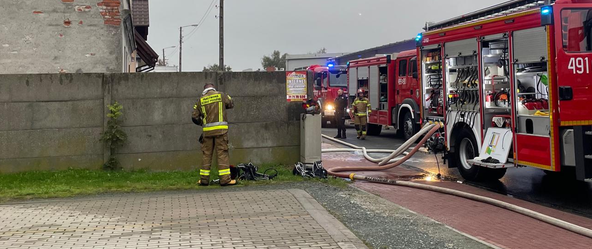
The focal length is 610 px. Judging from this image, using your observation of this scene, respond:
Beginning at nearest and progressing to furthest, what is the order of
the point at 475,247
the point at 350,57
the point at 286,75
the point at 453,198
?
the point at 475,247 → the point at 453,198 → the point at 286,75 → the point at 350,57

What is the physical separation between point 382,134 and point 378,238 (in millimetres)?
16258

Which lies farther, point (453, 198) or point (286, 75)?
point (286, 75)

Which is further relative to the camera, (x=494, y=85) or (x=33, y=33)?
(x=33, y=33)

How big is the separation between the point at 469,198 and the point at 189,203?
387 cm

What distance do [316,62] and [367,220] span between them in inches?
1035

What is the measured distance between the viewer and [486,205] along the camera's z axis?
27.0ft

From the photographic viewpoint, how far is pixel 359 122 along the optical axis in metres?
19.9

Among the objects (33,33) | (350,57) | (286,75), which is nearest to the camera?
(286,75)

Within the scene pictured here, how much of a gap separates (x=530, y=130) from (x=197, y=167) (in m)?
5.83

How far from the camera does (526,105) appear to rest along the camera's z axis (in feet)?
30.1

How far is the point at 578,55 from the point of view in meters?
7.87

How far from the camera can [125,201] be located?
8.48 meters

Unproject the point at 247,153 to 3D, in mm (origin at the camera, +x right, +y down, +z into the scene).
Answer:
(-881, 543, 11373)

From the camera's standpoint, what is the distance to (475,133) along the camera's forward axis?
10427mm

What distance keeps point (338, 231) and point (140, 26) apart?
29395 millimetres

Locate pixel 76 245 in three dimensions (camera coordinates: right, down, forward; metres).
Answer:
(-2.10, 1.15, 6.01)

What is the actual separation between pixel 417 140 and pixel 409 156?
1.94 feet

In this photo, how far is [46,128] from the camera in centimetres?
1066

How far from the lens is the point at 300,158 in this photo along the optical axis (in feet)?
37.9

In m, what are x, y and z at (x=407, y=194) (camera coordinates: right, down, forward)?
(1.70, 1.07, 9.23)

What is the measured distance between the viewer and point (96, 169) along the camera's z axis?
10819 mm

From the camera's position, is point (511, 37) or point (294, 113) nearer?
point (511, 37)
